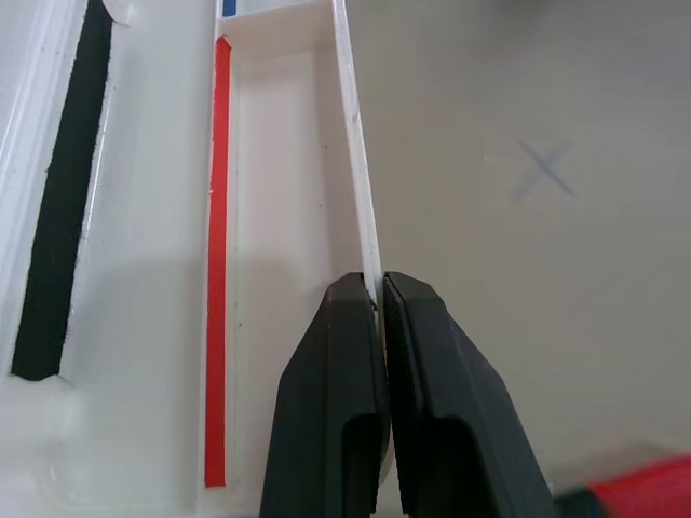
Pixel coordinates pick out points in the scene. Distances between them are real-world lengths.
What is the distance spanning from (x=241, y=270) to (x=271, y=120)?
56 millimetres

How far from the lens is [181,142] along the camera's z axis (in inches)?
5.46

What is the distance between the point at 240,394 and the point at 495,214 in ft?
0.413

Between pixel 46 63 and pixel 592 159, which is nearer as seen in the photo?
pixel 46 63

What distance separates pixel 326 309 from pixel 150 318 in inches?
2.56

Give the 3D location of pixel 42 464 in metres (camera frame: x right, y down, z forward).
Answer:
(-0.075, 0.051, 0.104)

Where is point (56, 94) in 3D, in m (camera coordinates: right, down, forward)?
(-0.085, -0.049, 0.123)

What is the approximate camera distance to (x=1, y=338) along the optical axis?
0.326 ft

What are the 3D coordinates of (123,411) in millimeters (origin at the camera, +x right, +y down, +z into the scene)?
(-57, 39, 108)

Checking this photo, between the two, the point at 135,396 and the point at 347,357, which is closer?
the point at 347,357

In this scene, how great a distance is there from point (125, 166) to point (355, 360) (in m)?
0.111

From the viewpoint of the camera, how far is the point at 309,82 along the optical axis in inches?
5.77

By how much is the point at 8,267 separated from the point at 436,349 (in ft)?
0.342

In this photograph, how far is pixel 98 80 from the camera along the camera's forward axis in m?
0.141

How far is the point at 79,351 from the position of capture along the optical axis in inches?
4.48

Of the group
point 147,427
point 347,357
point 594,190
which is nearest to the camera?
point 347,357

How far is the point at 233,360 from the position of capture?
0.108 m

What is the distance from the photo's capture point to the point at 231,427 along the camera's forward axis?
0.328ft

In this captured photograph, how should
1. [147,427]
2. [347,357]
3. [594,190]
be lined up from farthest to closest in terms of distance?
[594,190] → [147,427] → [347,357]

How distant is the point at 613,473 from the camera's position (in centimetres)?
12.9

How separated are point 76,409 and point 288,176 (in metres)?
0.087

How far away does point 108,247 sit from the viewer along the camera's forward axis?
124mm

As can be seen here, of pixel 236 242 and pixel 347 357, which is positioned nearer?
pixel 347 357
